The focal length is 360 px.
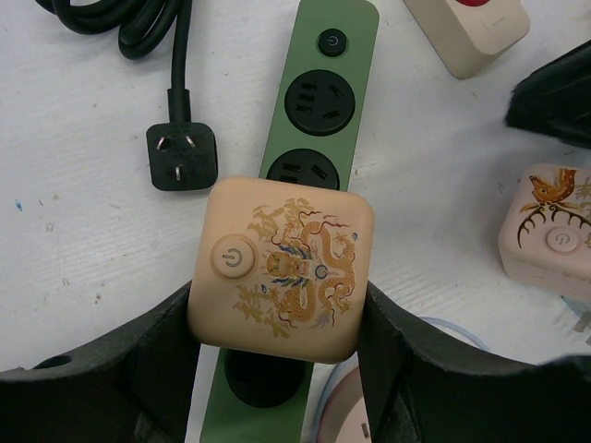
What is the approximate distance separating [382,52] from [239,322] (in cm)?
20.1

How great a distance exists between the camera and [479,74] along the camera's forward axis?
0.802 feet

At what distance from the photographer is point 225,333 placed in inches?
4.36

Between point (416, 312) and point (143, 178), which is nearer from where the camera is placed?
point (143, 178)

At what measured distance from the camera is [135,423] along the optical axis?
80 mm

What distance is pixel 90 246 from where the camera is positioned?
0.193m

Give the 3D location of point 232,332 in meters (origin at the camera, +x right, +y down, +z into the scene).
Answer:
(-0.021, 0.033, 0.111)

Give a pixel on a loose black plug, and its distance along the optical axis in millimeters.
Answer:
(182, 157), 179 millimeters

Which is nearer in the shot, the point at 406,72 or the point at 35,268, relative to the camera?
the point at 35,268

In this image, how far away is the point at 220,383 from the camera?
0.158m

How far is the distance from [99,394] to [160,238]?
142 mm

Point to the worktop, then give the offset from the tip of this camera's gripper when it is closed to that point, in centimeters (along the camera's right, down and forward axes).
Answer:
(83,240), offset (-10.9, -1.6, 4.4)

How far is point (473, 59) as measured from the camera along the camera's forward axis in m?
0.220

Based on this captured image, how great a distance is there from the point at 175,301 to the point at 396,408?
0.239ft

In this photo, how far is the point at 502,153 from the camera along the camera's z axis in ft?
0.794

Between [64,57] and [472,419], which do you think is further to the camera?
[64,57]

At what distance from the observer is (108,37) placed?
204mm

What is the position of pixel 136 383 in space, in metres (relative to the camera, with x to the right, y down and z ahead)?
(-0.037, 0.036, 0.081)

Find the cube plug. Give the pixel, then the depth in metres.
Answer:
[282, 268], 0.114 metres

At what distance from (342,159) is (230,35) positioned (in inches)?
4.25
